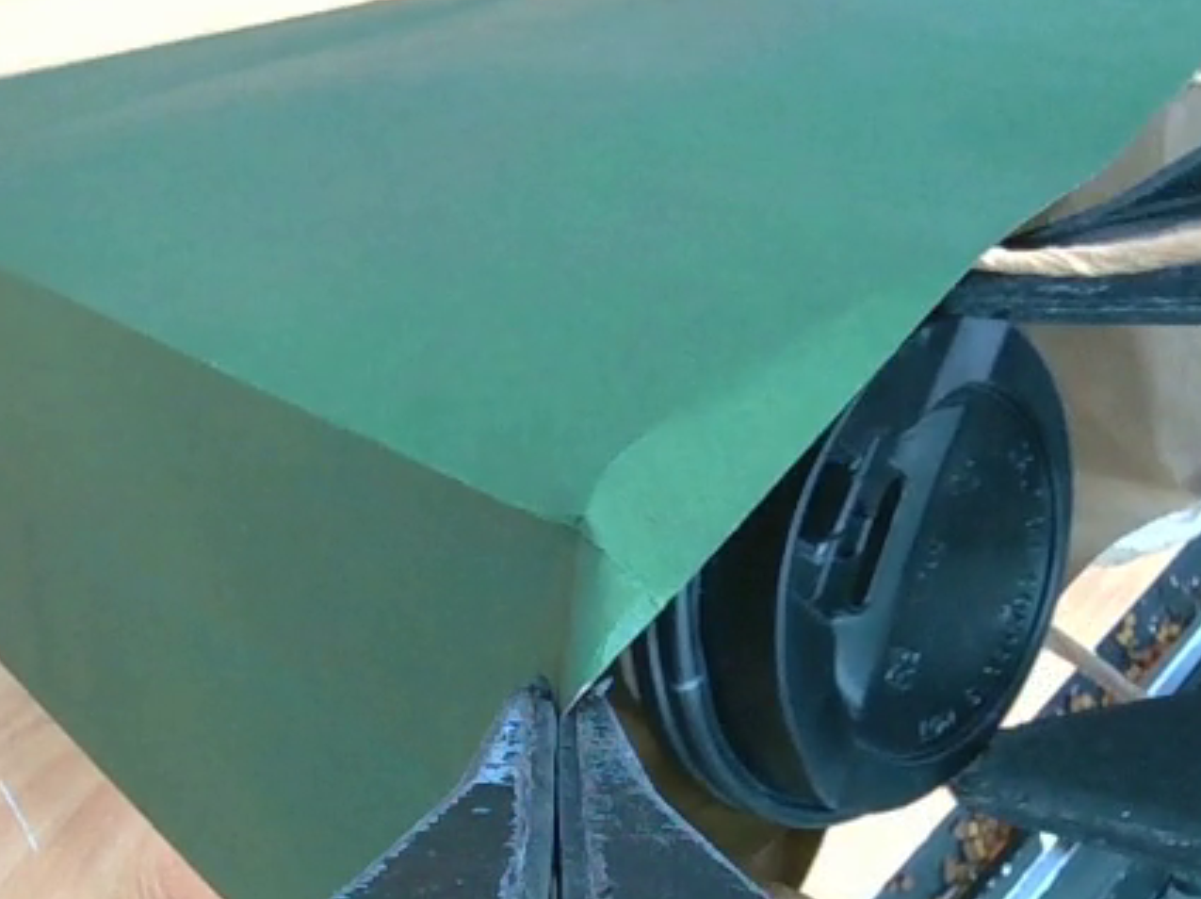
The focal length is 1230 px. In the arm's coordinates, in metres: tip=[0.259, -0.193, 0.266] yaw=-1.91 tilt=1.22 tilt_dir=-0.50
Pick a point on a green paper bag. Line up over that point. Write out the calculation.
Green paper bag: pixel (351, 315)
Spot straight below the gripper: (558, 708)
Error right in the image ≈ -0.027 m
Error up in the image ≈ 0.051 m
Image right, in the arm's axes = (cos(yaw), sin(yaw)) = (cos(-1.91), sin(-1.91)) = (-0.333, -0.943)
Image up, in the arm's axes = (-sin(yaw), cos(yaw)) = (0.943, -0.333)
Move = error right × image right + error up × image up = -0.027 × (-0.333, -0.943) + 0.051 × (0.943, -0.333) = (0.057, 0.008) m
Target = tip + move = (0.259, -0.193) + (0.057, 0.008) = (0.316, -0.185) m
Length of the move = √(0.057² + 0.008²) = 0.058 m
Lined up before the move (within 0.02 m)? 0.058 ≥ 0.02, so no
